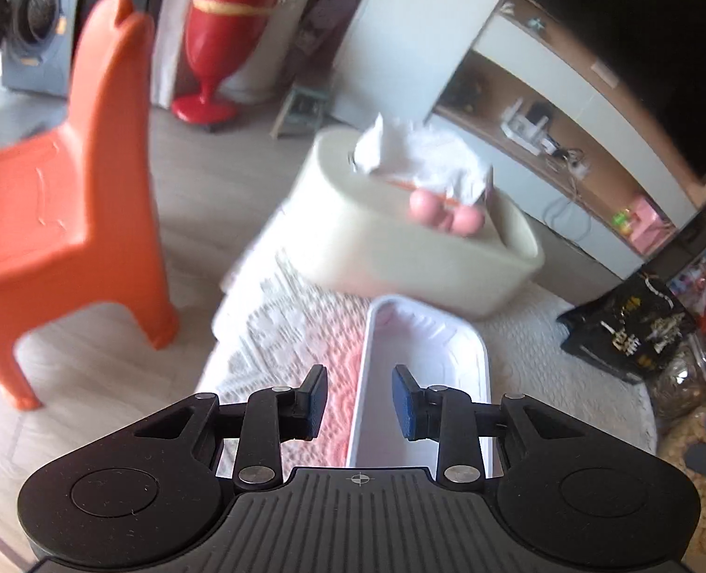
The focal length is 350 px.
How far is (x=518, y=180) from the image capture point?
151.7cm

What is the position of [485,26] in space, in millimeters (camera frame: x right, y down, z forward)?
(514, -1017, 1006)

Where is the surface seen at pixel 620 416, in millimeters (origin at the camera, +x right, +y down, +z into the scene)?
(399, 194, 379)

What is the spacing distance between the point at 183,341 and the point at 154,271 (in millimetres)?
209

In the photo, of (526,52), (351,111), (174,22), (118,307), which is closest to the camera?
(118,307)

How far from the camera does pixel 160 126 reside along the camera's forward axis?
38.57 inches

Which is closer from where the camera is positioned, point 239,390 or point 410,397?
point 410,397

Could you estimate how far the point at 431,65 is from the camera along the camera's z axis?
117.3 cm

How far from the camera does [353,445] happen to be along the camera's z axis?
20.2cm

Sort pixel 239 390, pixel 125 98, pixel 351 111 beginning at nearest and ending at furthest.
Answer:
pixel 239 390 < pixel 125 98 < pixel 351 111

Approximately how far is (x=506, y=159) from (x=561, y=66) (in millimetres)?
538

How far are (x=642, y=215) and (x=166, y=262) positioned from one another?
2404mm

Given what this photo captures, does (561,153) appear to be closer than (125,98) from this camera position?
No

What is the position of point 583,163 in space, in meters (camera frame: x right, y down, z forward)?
(1.367, -0.736, 1.643)

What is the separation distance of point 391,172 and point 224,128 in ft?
3.48

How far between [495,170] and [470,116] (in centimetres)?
28.5

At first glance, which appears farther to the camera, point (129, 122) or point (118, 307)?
point (118, 307)

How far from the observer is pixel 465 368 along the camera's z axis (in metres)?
0.30

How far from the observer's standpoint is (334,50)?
1.32 metres

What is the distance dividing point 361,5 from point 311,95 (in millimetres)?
471

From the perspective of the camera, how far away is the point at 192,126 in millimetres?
1035

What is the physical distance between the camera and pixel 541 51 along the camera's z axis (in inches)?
40.41

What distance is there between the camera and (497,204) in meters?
0.35
